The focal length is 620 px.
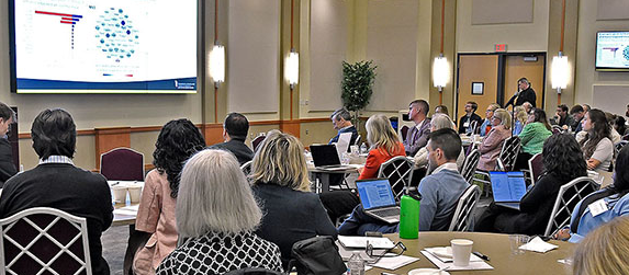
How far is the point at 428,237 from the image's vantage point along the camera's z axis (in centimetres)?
312

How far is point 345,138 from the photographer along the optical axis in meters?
7.19

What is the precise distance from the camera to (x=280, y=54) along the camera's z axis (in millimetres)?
12078

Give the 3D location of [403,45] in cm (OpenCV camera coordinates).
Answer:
(196, -204, 1369)

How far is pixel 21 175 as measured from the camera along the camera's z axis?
9.85ft

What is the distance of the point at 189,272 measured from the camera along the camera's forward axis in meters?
2.06

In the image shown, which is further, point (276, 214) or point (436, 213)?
point (436, 213)

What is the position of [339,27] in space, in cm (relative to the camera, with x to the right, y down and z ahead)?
(56, -244, 1373)

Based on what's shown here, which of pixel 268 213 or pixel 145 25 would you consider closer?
pixel 268 213

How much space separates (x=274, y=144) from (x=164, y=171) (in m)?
0.68

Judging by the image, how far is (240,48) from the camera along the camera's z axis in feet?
36.7

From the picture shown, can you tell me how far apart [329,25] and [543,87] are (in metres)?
4.57

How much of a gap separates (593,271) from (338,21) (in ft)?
42.1

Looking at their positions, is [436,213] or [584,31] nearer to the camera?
[436,213]

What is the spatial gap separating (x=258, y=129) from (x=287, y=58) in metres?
1.60

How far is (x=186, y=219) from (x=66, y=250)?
110 centimetres

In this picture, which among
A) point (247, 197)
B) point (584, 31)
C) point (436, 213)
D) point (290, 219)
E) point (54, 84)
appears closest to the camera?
point (247, 197)

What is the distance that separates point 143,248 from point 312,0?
9978 millimetres

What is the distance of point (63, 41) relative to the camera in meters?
7.97

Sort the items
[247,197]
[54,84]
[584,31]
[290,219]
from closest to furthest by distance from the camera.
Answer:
1. [247,197]
2. [290,219]
3. [54,84]
4. [584,31]

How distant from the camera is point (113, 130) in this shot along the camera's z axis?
29.2 ft

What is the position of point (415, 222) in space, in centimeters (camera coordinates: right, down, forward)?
(50, 42, 307)

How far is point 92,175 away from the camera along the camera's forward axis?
3.11 m
